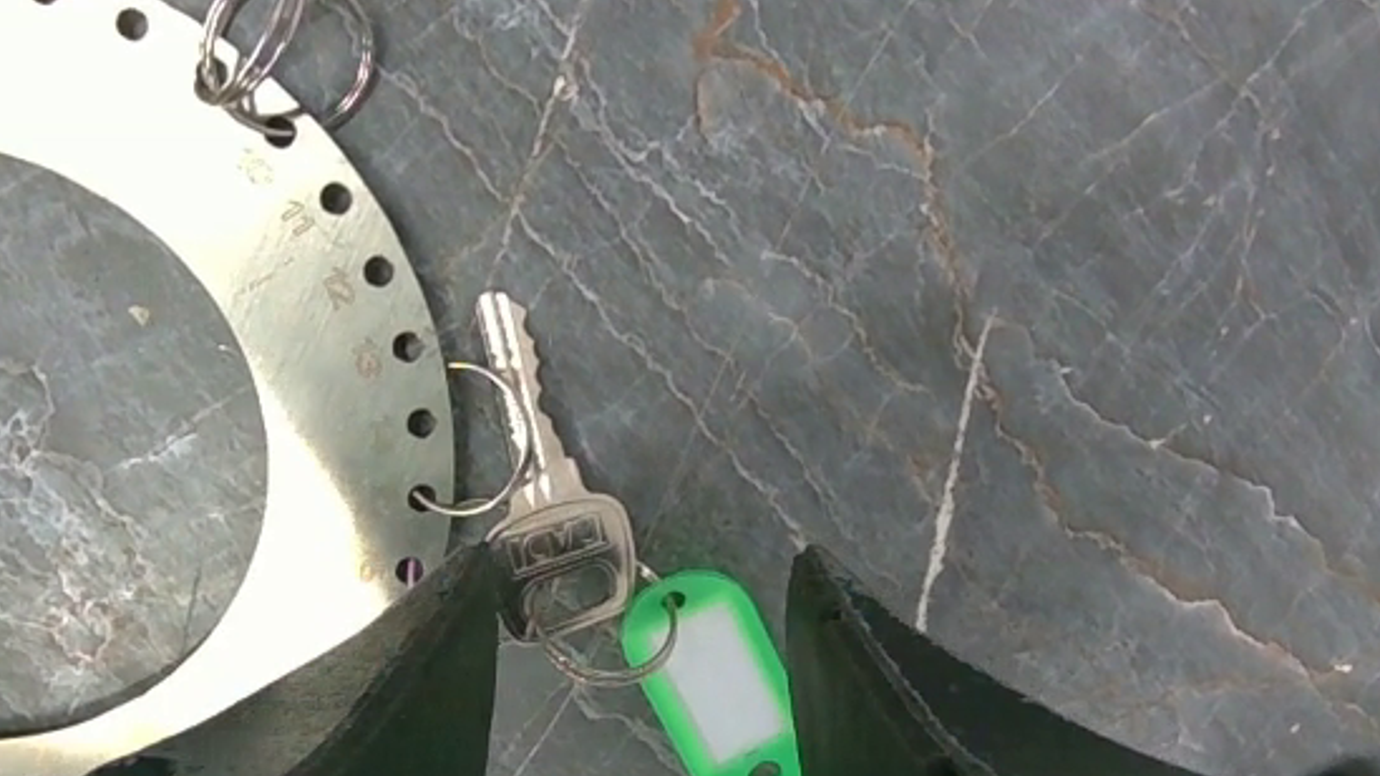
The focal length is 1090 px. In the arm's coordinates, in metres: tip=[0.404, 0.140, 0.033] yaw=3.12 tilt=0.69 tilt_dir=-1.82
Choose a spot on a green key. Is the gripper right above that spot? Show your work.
Green key: pixel (721, 686)
Where the gripper would land: (616, 523)
Error right in the image ≈ 0.018 m
Error up in the image ≈ -0.030 m
Image right, in the arm's axes = (cos(yaw), sin(yaw)) = (cos(3.12), sin(3.12)) = (-1.000, 0.022)
Image up, in the arm's axes = (-sin(yaw), cos(yaw)) = (-0.022, -1.000)
Move = error right × image right + error up × image up = 0.018 × (-1.000, 0.022) + (-0.030) × (-0.022, -1.000) = (-0.017, 0.030) m
Goal = tip + move = (0.404, 0.140) + (-0.017, 0.030) = (0.387, 0.170) m
Length of the move = √((-0.017)² + 0.030²) = 0.034 m
Lined up (within 0.02 m)? 0.034 ≥ 0.02, so no
